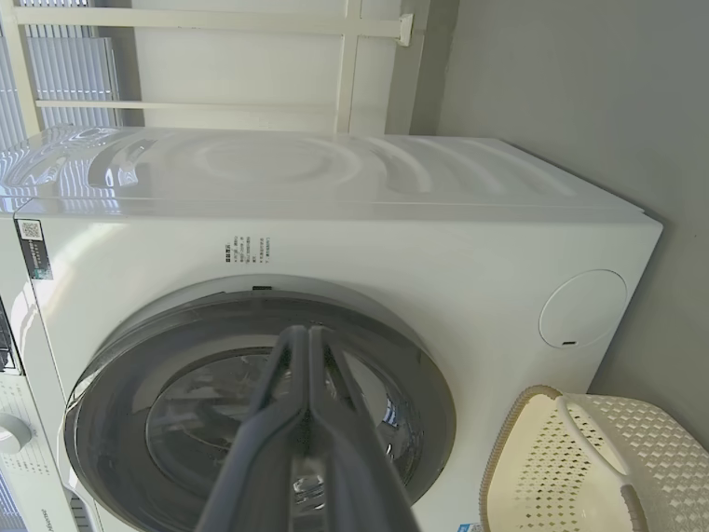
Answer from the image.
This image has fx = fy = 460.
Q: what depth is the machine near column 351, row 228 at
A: About 44.3 cm
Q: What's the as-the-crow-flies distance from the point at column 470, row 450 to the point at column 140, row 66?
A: About 98.9 cm
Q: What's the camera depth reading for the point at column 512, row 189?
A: About 55.2 cm
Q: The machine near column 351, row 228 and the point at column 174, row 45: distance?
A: About 78.4 cm
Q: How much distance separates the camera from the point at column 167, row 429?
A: About 52.9 cm
